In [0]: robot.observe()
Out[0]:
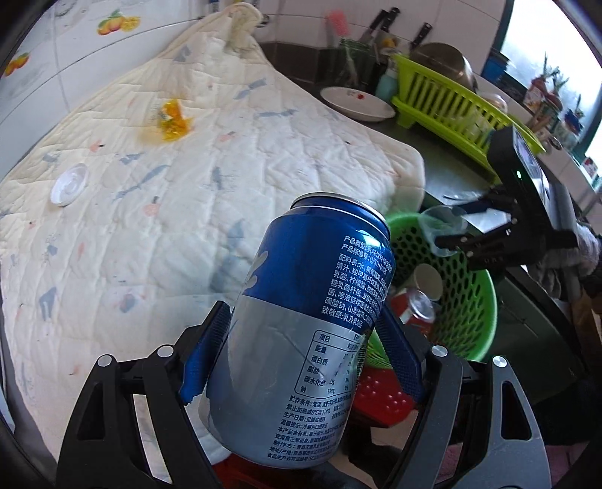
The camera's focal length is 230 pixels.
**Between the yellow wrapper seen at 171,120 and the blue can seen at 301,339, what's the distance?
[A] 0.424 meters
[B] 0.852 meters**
[A]

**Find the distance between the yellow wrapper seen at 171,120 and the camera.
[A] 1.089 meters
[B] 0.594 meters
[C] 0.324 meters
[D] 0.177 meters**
[C]

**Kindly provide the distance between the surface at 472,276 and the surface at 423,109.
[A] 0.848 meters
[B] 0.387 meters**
[B]

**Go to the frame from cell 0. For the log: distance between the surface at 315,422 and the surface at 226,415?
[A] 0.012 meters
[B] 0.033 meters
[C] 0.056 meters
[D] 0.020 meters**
[B]

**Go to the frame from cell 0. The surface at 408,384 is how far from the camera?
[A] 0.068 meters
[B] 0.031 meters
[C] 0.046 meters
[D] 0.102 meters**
[A]

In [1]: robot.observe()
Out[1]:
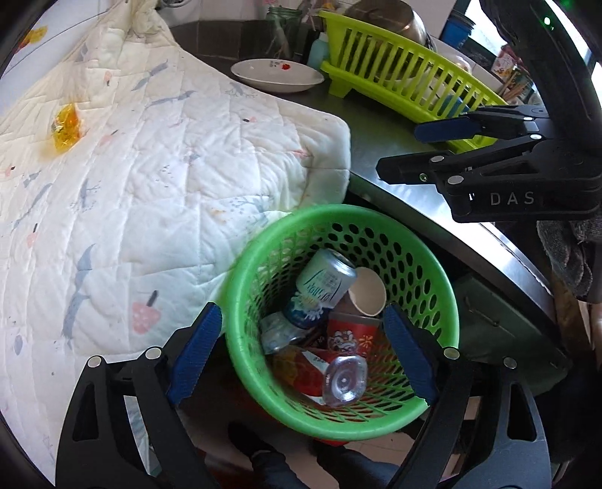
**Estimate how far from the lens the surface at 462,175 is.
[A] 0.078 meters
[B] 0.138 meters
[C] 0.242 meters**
[A]

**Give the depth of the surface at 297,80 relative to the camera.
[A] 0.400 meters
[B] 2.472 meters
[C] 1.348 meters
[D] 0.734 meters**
[A]

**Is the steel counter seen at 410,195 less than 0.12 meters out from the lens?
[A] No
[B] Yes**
[A]

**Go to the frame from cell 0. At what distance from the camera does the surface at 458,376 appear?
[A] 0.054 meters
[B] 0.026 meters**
[A]

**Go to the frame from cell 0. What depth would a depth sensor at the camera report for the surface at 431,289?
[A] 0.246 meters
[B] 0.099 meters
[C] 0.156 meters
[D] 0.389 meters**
[D]

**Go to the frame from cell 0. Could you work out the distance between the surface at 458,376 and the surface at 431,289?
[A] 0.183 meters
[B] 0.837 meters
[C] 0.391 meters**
[C]

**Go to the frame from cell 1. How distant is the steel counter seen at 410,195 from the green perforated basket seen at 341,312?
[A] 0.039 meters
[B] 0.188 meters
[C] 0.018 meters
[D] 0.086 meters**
[B]

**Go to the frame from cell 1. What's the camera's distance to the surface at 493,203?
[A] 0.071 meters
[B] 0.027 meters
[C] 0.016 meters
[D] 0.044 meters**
[A]

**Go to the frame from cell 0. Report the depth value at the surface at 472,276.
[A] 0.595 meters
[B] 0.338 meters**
[B]

